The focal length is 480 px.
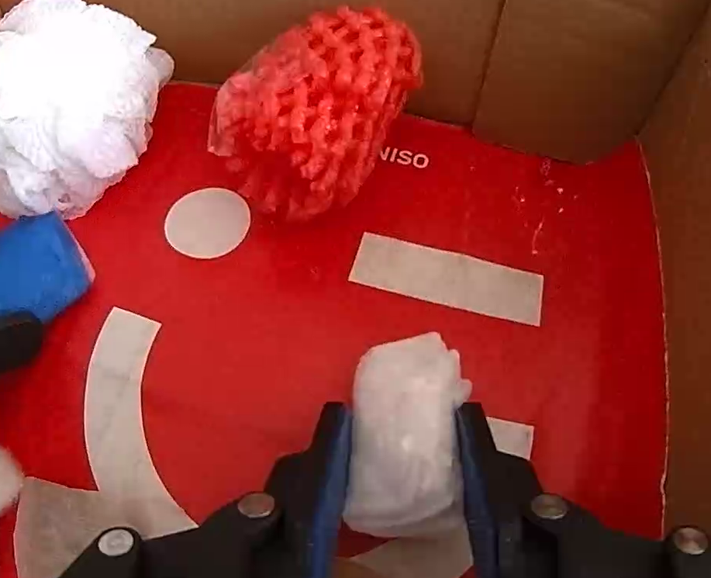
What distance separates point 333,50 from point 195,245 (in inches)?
3.12

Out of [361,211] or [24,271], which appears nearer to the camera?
[24,271]

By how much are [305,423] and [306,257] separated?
56 millimetres

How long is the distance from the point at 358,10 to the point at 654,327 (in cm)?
14.4

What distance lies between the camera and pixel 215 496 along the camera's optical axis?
116mm

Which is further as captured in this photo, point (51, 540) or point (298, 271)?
point (298, 271)

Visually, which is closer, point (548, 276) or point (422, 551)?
point (422, 551)

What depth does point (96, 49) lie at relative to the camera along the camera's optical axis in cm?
13.3

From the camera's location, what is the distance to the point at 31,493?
0.344 feet

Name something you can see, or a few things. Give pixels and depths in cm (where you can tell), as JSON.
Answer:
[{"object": "white soft wad", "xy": [405, 442], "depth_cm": 10.6}, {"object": "red knitted net ball", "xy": [316, 116]}]

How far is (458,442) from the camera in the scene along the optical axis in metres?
0.11

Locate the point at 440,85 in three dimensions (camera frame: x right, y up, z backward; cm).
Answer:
(3.2, 8.1, -17.5)

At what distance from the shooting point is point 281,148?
0.439 feet

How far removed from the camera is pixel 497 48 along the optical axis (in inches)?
5.97

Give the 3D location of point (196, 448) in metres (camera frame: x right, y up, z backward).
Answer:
(-0.045, -0.044, -0.123)

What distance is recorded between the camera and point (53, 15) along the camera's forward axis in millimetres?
128

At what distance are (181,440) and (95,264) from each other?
0.07 meters

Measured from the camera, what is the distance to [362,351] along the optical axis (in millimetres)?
142
